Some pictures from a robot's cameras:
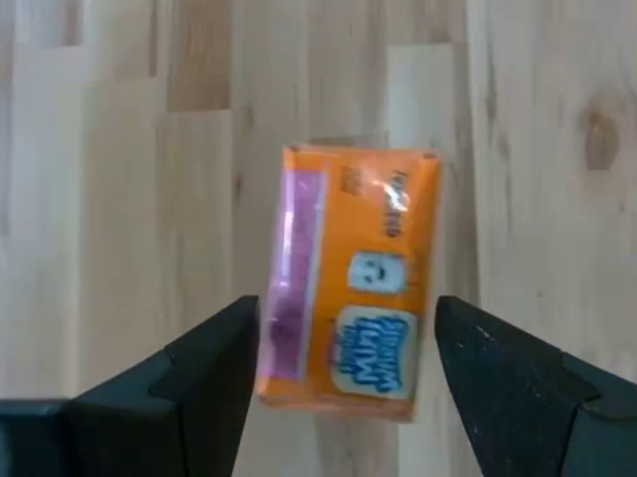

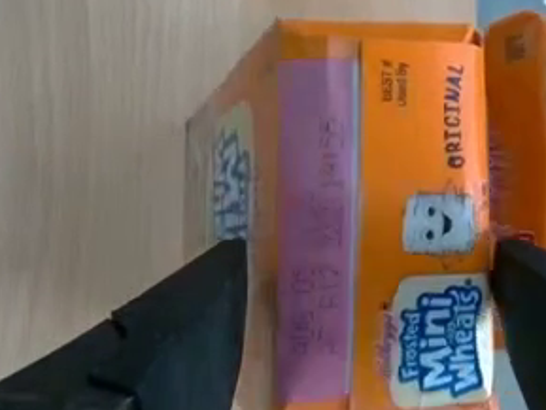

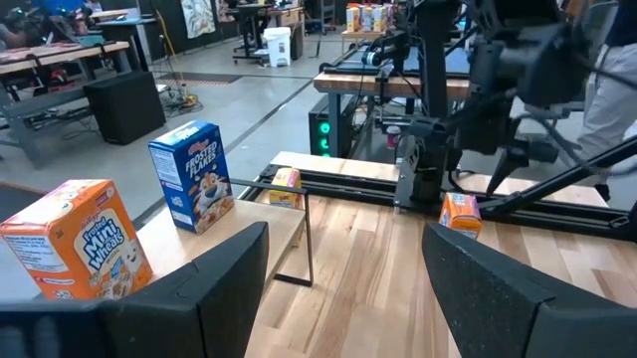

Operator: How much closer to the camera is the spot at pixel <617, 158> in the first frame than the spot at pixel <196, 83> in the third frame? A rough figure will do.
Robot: 470 cm
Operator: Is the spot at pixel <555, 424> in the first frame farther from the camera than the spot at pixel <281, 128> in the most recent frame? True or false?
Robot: false
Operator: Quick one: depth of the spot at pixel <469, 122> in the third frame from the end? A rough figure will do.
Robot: 23 cm
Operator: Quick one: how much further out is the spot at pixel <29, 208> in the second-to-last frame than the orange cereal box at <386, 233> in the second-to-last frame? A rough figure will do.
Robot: 10 cm
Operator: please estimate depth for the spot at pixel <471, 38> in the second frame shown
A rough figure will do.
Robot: 11 cm
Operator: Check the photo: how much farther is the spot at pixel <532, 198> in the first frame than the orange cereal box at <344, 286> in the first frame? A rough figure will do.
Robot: 12 cm
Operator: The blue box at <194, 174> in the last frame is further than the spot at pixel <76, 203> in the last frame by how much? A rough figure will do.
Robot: 12 cm
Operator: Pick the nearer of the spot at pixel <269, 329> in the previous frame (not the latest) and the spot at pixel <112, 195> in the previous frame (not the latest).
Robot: the spot at pixel <269, 329> in the previous frame (not the latest)
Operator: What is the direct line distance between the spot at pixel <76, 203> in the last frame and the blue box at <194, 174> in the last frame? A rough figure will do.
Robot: 13 cm
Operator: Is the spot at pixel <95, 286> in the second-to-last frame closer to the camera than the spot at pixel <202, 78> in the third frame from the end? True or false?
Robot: true
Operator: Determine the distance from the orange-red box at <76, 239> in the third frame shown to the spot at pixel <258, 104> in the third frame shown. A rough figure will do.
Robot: 386 cm
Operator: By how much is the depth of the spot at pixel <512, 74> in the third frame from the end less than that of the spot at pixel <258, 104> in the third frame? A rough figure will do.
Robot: 371 cm
